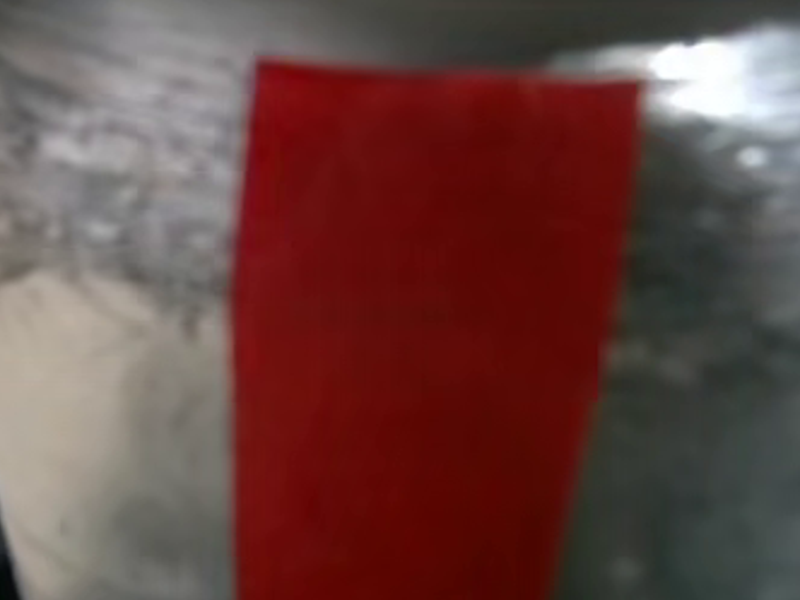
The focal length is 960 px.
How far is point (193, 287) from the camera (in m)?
0.06
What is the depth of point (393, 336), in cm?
5.3
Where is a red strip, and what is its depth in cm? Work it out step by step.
Position in the image: (434, 220)
Edges: (234, 422), (580, 446)
Size in the image = √((580 − 234)² + (446 − 422)²) = 347 px
Physical size ≈ 2.0 cm
Distance = focal length × physical size / size in the image = 960 × 2.0 / 347 = 5.5 cm
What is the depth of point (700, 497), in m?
0.06
